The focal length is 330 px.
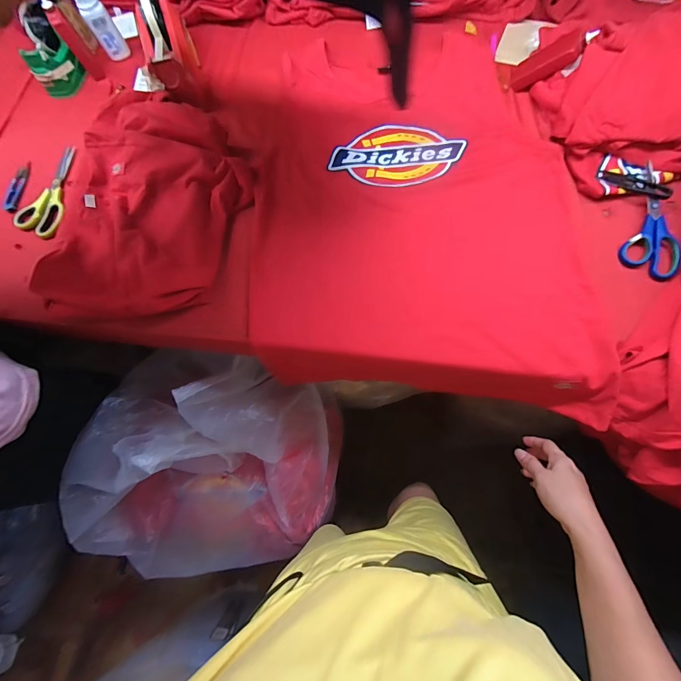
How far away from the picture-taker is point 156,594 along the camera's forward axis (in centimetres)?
110.9

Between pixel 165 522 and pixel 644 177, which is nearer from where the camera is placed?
pixel 644 177

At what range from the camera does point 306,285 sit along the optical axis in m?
0.510

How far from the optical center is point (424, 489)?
2.512 feet

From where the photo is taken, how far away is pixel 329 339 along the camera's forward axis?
530 millimetres

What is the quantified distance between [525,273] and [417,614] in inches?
18.15

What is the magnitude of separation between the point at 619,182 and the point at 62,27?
0.975m

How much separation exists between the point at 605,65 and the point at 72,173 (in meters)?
0.889

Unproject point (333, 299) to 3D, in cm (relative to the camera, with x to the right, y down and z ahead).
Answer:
(-0.9, -6.5, 52.6)

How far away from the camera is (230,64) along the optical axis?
26.06 inches

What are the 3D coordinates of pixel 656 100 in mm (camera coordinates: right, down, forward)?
(455, -345, 468)

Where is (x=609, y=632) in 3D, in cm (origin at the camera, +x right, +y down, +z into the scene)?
(25.2, 27.3, 31.2)

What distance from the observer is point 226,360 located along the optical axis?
704mm

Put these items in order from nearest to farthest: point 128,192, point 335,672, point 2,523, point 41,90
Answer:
point 335,672
point 128,192
point 41,90
point 2,523

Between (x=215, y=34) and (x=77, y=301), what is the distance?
0.629m

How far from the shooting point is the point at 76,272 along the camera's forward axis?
1.625 feet

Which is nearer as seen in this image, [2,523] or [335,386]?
[335,386]

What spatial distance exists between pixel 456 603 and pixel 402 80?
517 millimetres

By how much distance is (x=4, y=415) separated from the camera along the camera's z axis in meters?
0.458

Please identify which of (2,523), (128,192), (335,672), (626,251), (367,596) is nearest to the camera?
(335,672)

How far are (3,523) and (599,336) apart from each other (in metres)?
1.494

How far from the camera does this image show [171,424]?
67.8cm

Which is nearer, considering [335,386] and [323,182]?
[323,182]
